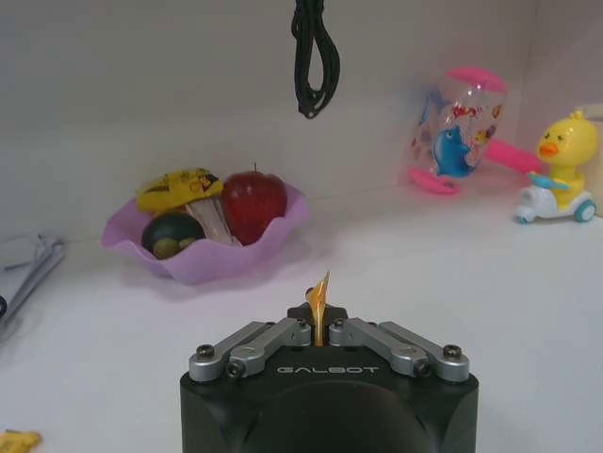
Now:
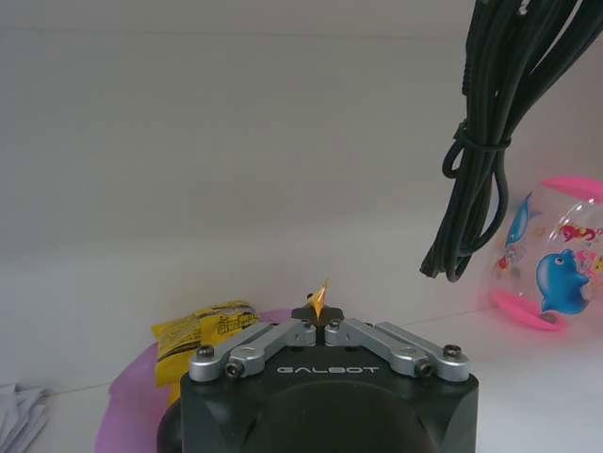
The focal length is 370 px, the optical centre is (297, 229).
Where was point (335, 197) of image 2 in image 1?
[271, 86]
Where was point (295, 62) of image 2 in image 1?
out of view
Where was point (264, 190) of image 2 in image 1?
[212, 80]
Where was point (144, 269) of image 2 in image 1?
[122, 146]
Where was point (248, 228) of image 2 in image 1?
[202, 113]
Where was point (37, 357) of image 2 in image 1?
[49, 215]
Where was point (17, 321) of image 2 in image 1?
[30, 187]
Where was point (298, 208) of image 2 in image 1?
[241, 95]
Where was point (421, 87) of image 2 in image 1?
out of view
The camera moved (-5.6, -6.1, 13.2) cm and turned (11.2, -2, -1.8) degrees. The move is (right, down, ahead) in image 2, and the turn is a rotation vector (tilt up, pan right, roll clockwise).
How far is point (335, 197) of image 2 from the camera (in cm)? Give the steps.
Match in image 1: (271, 86)
Lens distortion: small
With the camera's turn undone = (271, 86) rotated by (-11.2, 2, 1.8) degrees = (288, 164)
Parallax in x = 288 − 335 = -47 px
Pixels from centre = 288 − 297 = -9 px
Depth = (focal length × move right − pixels from centre × move ahead) ÷ parallax = (370 × (-5.6) − (-9) × 13.2) ÷ (-47) = (-2072 − (-118.8)) ÷ (-47) = -1953.2 ÷ (-47) = 41.6 cm
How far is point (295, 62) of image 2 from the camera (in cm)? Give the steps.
Match in image 1: out of view, so can't triangulate
Depth by eye ≈ 36.1 cm
